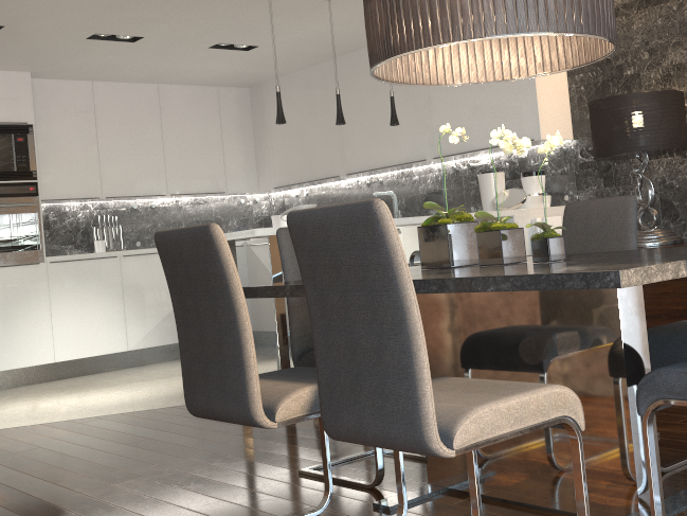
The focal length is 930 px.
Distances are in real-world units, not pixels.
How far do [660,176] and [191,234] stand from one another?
4.22 meters

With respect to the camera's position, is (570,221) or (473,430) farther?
(570,221)

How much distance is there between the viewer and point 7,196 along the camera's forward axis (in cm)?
759

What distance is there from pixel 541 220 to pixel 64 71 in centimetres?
416

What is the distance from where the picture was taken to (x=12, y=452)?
485 cm

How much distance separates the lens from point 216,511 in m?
3.31

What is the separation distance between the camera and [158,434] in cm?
489

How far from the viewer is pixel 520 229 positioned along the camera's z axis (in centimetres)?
298

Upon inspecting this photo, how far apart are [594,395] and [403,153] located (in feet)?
16.3

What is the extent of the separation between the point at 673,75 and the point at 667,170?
61 cm

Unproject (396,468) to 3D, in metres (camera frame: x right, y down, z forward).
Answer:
(0.16, 0.64, 2.85)

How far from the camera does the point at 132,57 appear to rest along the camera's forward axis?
294 inches

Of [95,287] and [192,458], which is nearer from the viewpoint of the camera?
[192,458]

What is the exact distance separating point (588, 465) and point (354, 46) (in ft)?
18.1

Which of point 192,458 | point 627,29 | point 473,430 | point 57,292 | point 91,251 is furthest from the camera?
point 91,251

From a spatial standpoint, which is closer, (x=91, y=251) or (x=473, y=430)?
(x=473, y=430)

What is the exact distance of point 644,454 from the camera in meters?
2.59

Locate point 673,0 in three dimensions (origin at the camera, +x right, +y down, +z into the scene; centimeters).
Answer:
(212, -166, 577)

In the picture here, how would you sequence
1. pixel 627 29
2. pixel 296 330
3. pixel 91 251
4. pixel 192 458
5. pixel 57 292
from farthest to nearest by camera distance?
pixel 91 251 → pixel 57 292 → pixel 627 29 → pixel 192 458 → pixel 296 330

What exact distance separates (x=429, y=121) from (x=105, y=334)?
3.24 m

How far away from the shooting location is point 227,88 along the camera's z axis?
29.8 feet

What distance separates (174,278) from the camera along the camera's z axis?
9.07 ft

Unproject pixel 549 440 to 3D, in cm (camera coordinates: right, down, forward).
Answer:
(63, 55, 281)
